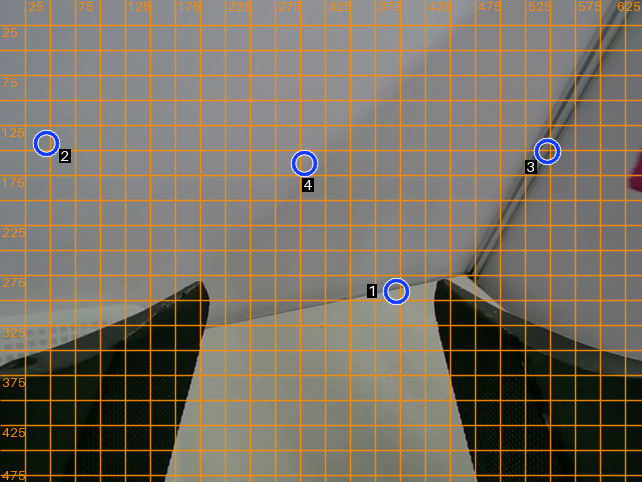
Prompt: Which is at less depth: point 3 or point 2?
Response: Point 2

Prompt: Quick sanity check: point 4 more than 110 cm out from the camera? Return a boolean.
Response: False

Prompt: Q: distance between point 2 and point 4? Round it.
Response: 29 cm

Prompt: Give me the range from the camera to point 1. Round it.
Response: 82 cm

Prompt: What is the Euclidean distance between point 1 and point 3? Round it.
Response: 42 cm

